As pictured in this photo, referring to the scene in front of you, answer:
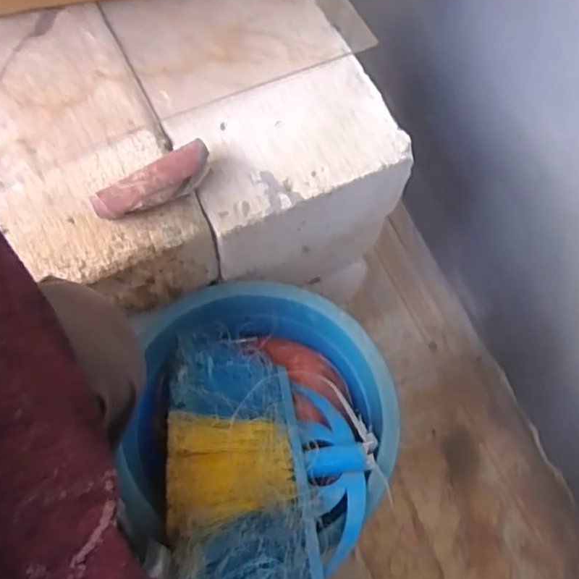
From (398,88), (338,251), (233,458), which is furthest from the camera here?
(398,88)

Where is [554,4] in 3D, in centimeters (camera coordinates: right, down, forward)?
(24.5, -26.2, 56.9)

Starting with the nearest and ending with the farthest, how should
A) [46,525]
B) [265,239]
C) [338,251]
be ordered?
[46,525], [265,239], [338,251]

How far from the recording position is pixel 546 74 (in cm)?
59.7

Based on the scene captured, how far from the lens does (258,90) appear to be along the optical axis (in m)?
0.557

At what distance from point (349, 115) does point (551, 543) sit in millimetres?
633

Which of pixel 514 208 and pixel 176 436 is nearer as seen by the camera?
pixel 176 436

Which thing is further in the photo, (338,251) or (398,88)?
(398,88)

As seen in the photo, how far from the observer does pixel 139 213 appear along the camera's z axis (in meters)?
0.488

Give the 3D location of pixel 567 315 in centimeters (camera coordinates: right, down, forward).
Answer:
(33.3, 3.3, 69.8)

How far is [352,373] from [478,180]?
0.373 metres

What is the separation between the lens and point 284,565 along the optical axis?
391 mm

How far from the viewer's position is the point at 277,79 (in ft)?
1.848

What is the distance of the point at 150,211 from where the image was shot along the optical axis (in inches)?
19.31

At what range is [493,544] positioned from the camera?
2.556 ft

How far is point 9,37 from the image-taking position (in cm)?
56.1

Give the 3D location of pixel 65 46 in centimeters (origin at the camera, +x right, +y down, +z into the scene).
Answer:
(-21.1, -22.6, 55.8)

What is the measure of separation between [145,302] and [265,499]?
21.5 centimetres

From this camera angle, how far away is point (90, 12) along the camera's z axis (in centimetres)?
58.3

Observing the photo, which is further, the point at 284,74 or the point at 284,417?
the point at 284,74

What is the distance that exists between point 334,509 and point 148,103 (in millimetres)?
397

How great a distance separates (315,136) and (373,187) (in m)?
0.071

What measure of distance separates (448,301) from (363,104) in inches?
18.41
